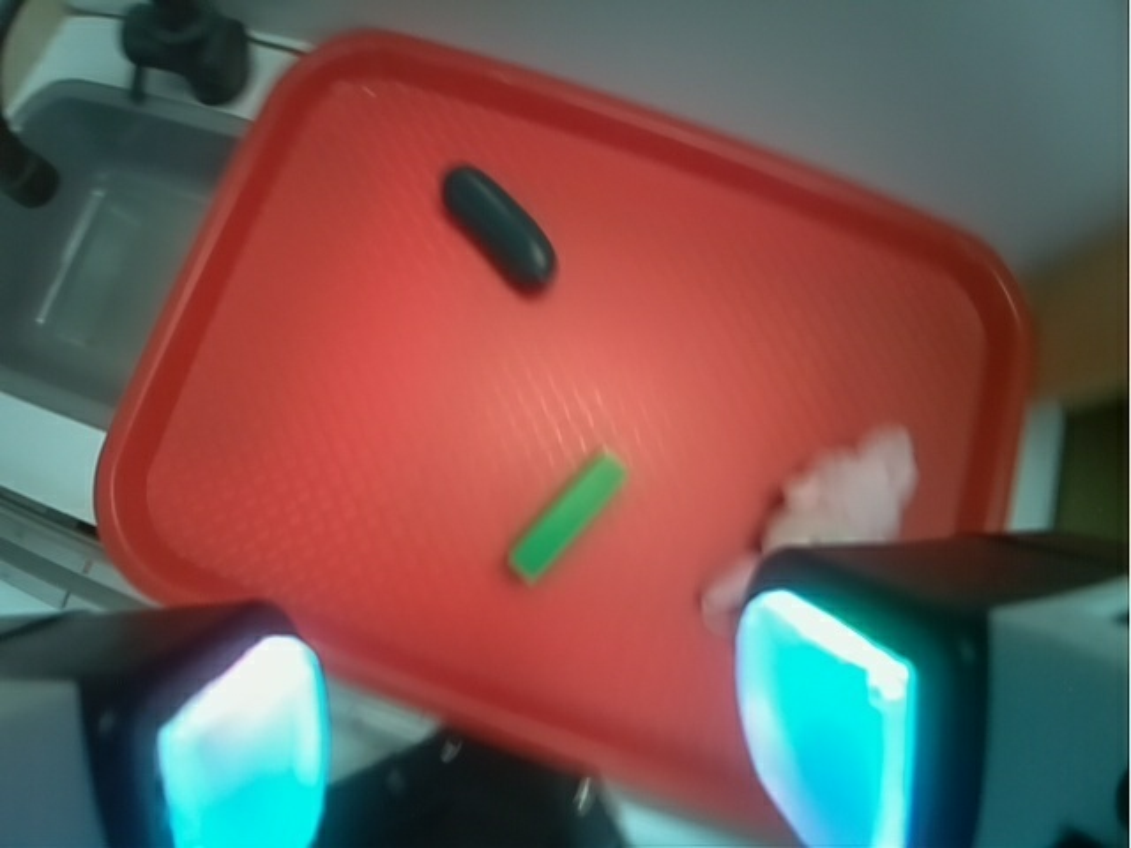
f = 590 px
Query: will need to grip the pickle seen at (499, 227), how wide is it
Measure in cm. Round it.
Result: 3
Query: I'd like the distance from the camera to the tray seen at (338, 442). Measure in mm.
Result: 271
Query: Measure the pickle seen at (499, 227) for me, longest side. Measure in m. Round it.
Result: 0.07
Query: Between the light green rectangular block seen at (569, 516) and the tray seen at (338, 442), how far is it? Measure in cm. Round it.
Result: 11
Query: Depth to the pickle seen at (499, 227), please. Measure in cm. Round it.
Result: 27
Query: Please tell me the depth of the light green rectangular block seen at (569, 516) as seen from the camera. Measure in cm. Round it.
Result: 25
